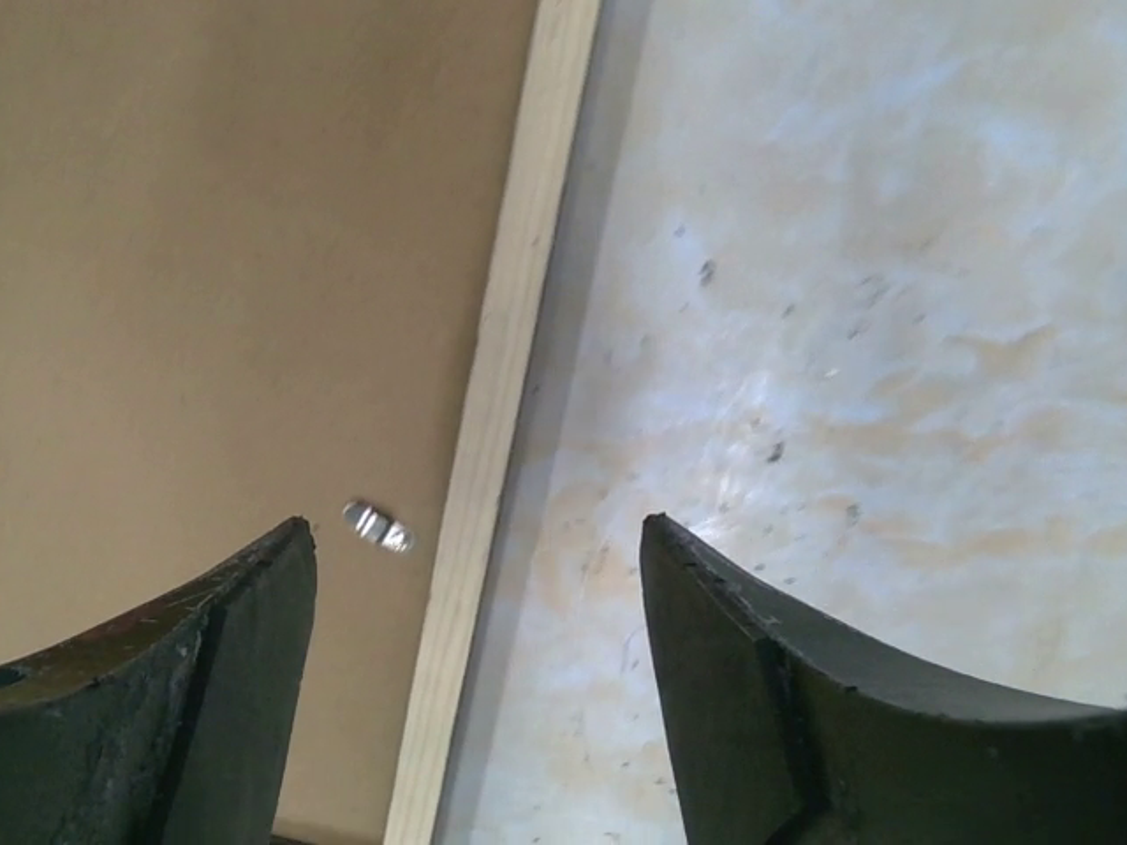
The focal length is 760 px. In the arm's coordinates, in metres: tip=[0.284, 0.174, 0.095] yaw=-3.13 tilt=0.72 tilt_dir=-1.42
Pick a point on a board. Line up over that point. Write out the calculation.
Board: at (104, 264)
Spot straight below the gripper: (516, 452)
Offset right in the image: about -0.122 m
Offset up in the image: about 0.055 m
Image right, in the arm's axes = (cos(yaw), sin(yaw)) = (cos(-3.13), sin(-3.13)) = (-1.000, -0.012)
Image up, in the arm's axes = (-sin(yaw), cos(yaw)) = (0.012, -1.000)
Move = offset right * image right + offset up * image up = -0.122 * (-1.000, -0.012) + 0.055 * (0.012, -1.000) = (0.123, -0.054) m
New position = tip + move = (0.284, 0.174) + (0.123, -0.054) = (0.407, 0.120) m
Length of the move = sqrt(0.123^2 + (-0.054)^2) = 0.134 m
Lined up before moving (within 0.02 m)? 0.134 >= 0.02, so no
